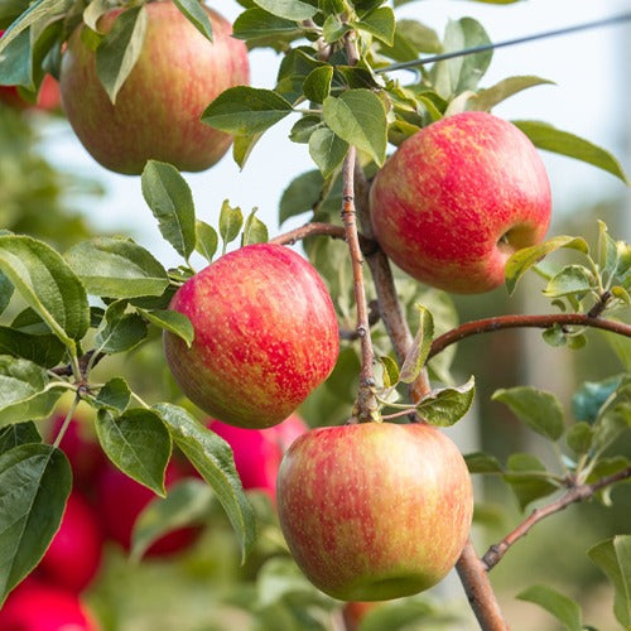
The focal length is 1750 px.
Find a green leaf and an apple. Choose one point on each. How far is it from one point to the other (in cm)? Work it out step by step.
Green leaf: pixel (212, 468), depth: about 71.4 cm
Apple: pixel (375, 509), depth: about 71.8 cm
Difference across the image: about 6.9 cm
Depth difference = 71.8 - 71.4 = 0.4 cm
Distance = sqrt(difference across the image^2 + depth difference^2) = sqrt(6.9^2 + 0.4^2) = 6.9 cm
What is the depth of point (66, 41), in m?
0.907
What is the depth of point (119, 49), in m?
0.853
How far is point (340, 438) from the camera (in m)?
0.731
